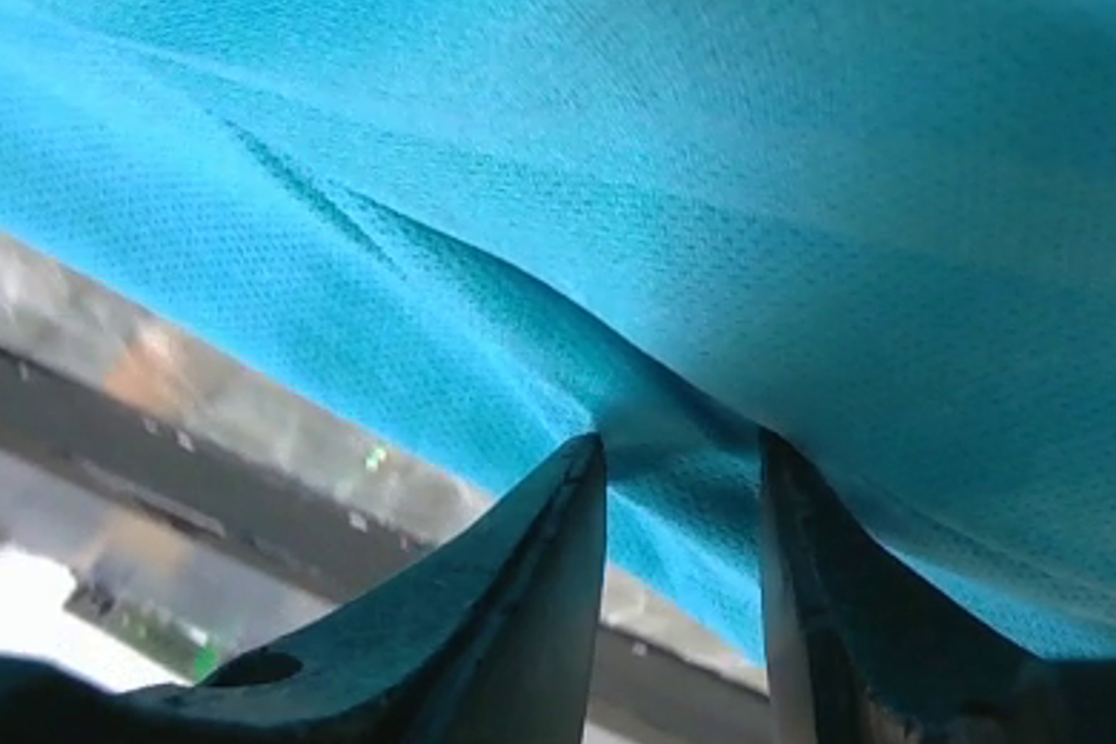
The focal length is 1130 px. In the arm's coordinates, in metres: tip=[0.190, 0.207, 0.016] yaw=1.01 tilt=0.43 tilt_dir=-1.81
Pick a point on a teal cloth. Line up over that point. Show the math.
Teal cloth: at (871, 15)
Going straight down, the gripper lands at: (681, 460)
Offset right in the picture: about 0.016 m
Offset up in the picture: about 0.076 m
Picture right, in the arm's axes = (cos(yaw), sin(yaw)) = (cos(1.01), sin(1.01)) = (0.532, 0.847)
Picture up, in the arm's axes = (-sin(yaw), cos(yaw)) = (-0.847, 0.532)
Move = offset right * picture right + offset up * picture up = 0.016 * (0.532, 0.847) + 0.076 * (-0.847, 0.532) = (-0.056, 0.054) m
Goal = tip + move = (0.190, 0.207) + (-0.056, 0.054) = (0.134, 0.261) m
Length of the move = sqrt((-0.056)^2 + 0.054^2) = 0.078 m
Lined up already (within 0.02 m)? 0.078 >= 0.02, so no
